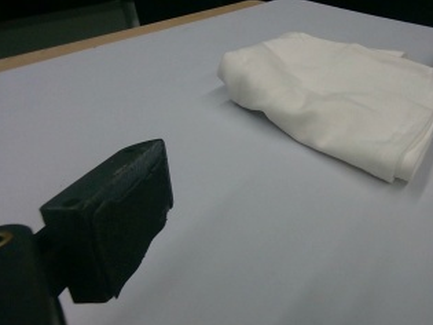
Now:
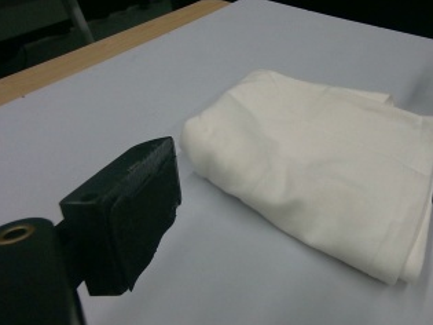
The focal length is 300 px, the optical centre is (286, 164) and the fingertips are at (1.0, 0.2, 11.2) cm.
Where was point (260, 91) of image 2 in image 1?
[290, 45]
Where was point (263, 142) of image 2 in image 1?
[287, 76]
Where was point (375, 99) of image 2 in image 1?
[391, 54]
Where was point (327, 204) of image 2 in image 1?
[339, 118]
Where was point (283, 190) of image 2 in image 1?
[301, 105]
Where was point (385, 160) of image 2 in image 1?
[395, 95]
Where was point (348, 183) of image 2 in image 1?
[359, 106]
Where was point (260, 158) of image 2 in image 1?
[284, 83]
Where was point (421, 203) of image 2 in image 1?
[423, 122]
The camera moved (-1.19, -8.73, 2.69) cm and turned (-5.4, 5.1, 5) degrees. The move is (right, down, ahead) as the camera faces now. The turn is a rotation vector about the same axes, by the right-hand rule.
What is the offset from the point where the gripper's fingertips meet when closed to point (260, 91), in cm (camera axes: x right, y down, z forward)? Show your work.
In image 1: (290, 45)
Lens distortion: small
Without the rotation = (290, 45) rotated by (5.4, -5.1, -5) degrees = (251, 12)
Parallax in y = 12 - 91 = -79 px
Pixels from centre = 12 - 164 = -152 px
Depth = (focal length × move down - pixels from centre × move ahead) / parallax = (300 × (-8.73) - (-152) × 2.69) / (-79) = (-2619 - (-408.88)) / (-79) = -2210.12 / (-79) = 28.0 cm
Right of the camera = (x - centre x) × depth / focal length = (260 - 286) × 28.0 / 300 = -2.4 cm
Down from the camera = (y - centre y) × depth / focal length = (91 - 164) × 28.0 / 300 = -6.8 cm
Offset = (right, down, depth) - fingertips = (-2.4, -6.8, 28.0) - (1.0, 0.2, 11.2) = (-3.4, -7.0, 16.8) cm
Between the fingers? no
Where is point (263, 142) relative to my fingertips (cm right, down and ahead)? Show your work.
In image 1: (287, 76)
Lens distortion: small
Without the rotation = (287, 76) rotated by (5.4, -5.1, -5) degrees = (251, 45)
Parallax in y = 45 - 142 = -97 px
Pixels from centre = 45 - 164 = -119 px
Depth = (focal length × move down - pixels from centre × move ahead) / parallax = (300 × (-8.73) - (-119) × 2.69) / (-97) = (-2619 - (-320.11)) / (-97) = -2298.89 / (-97) = 23.7 cm
Right of the camera = (x - centre x) × depth / focal length = (263 - 286) × 23.7 / 300 = -1.8 cm
Down from the camera = (y - centre y) × depth / focal length = (142 - 164) × 23.7 / 300 = -1.7 cm
Offset = (right, down, depth) - fingertips = (-1.8, -1.7, 23.7) - (1.0, 0.2, 11.2) = (-2.8, -1.9, 12.5) cm
Between the fingers? no
